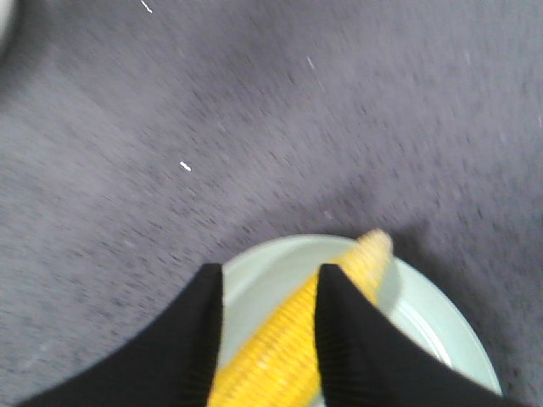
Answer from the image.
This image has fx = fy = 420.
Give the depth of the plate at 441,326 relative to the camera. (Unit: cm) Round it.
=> 23 centimetres
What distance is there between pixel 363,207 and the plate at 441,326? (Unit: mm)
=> 85 millimetres
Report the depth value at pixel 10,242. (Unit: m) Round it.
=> 0.31 metres
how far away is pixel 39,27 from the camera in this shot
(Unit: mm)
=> 345 millimetres
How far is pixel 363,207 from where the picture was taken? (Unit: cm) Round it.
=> 28 centimetres
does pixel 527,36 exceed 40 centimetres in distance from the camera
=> no
